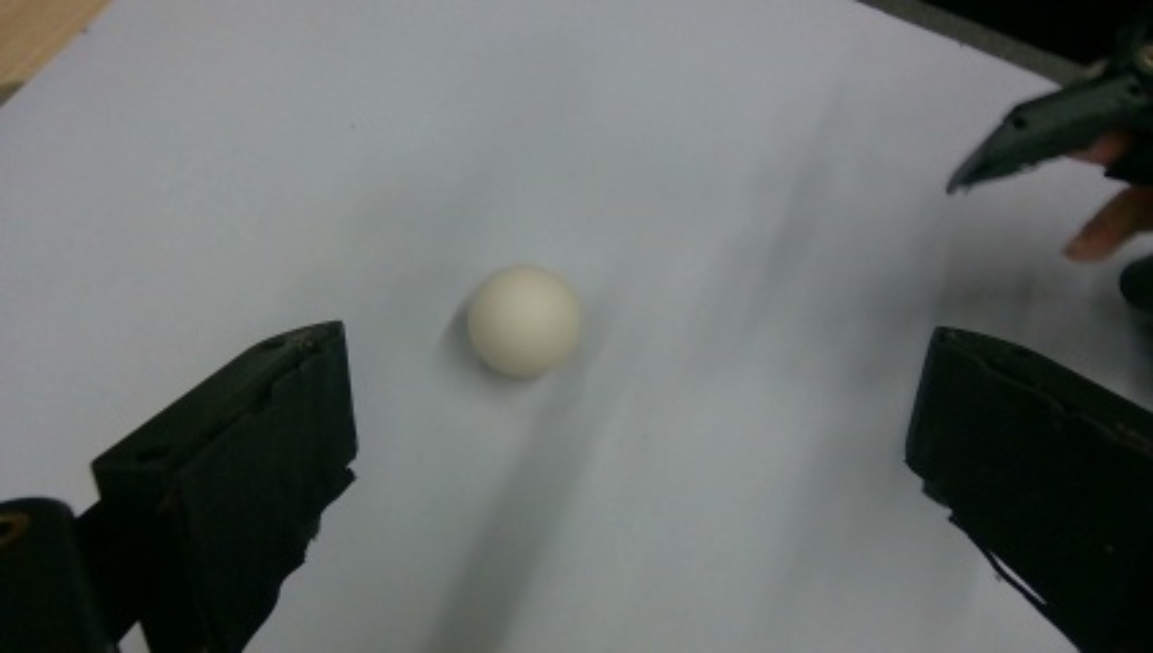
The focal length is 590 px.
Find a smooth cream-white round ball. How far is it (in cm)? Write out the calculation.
Pixel: (526, 306)
Opposite edges: (469, 322), (580, 322)
Span in pixels = 580 - 469 = 111 px
True span ~ 3.9 cm
Distance from the camera = focal length * true span / span in pixels = 590 * 3.9 / 111 = 20.7 cm
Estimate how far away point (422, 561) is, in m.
0.203
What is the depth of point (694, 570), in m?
0.211
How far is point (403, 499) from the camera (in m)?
0.209
